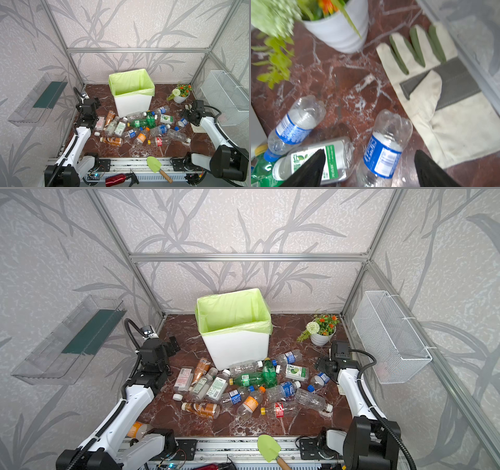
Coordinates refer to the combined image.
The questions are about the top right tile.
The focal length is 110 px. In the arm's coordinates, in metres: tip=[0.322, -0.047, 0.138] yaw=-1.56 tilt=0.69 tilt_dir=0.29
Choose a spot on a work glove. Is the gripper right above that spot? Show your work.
Work glove: pixel (457, 129)
Going straight down, the gripper lands at: (377, 138)
Error right in the image ≈ 0.138 m
Error up in the image ≈ 0.009 m
Image right, in the arm's axes = (cos(yaw), sin(yaw)) = (cos(-1.56), sin(-1.56)) = (0.011, -1.000)
Image up, in the arm's axes = (-sin(yaw), cos(yaw)) = (1.000, 0.011)
Move = error right × image right + error up × image up = 0.138 × (0.011, -1.000) + 0.009 × (1.000, 0.011) = (0.011, -0.138) m
Target = tip + move = (0.322, -0.047) + (0.011, -0.138) = (0.333, -0.185) m
Distance to move = √(0.011² + (-0.138)²) = 0.138 m
Lined up (within 0.02 m)? 0.138 ≥ 0.02, so no
